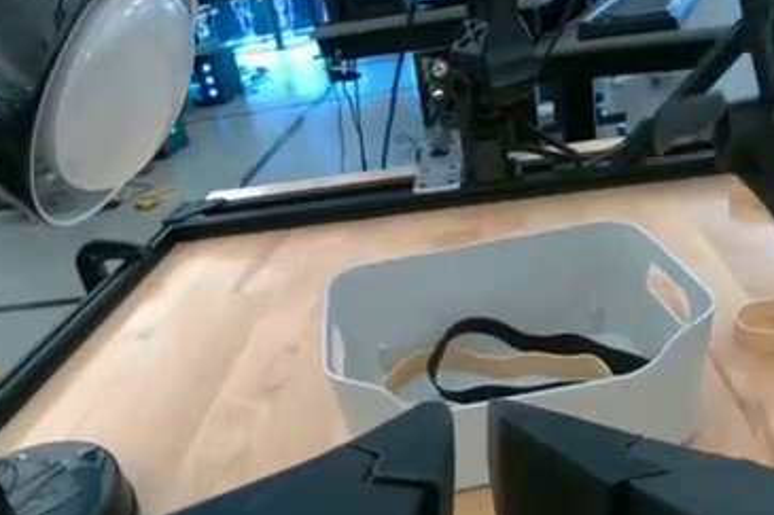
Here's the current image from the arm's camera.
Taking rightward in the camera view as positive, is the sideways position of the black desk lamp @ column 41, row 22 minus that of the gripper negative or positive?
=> negative
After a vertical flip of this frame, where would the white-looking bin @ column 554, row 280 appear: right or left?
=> right
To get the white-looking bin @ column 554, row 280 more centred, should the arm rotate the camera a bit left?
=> no
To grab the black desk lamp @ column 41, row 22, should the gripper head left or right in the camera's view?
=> left
